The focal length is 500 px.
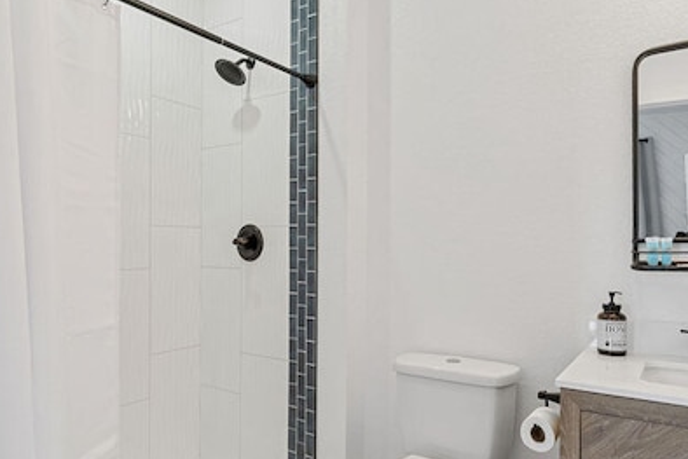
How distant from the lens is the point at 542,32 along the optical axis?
182 centimetres

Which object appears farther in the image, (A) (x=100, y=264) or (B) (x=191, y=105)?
(B) (x=191, y=105)

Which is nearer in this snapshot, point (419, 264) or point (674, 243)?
point (674, 243)

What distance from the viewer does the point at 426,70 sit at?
2.09 m

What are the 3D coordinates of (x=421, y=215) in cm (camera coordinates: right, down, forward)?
(32, -5, 206)

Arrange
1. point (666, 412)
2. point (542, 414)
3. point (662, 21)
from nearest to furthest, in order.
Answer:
point (666, 412), point (542, 414), point (662, 21)

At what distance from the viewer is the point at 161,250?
2.37 m

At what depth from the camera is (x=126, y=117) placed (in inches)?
89.4

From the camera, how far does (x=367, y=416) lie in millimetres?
2092

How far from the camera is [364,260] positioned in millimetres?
2120

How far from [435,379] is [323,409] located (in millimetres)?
562

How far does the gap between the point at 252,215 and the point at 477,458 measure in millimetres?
1425

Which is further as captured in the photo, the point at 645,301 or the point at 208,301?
the point at 208,301

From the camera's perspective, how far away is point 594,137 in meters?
1.70

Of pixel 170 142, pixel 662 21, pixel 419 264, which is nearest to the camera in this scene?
pixel 662 21

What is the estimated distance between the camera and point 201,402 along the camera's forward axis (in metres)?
2.49

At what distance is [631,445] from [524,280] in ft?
2.45

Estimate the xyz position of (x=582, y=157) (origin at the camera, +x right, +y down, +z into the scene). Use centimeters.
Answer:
(82, -24, 171)

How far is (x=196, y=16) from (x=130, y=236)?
3.79 ft

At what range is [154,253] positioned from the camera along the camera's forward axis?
2.34 metres

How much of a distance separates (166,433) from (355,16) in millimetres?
2049

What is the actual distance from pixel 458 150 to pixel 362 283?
0.66 meters

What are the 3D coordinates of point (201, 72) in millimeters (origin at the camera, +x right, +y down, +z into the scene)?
(-689, -755, 2575)
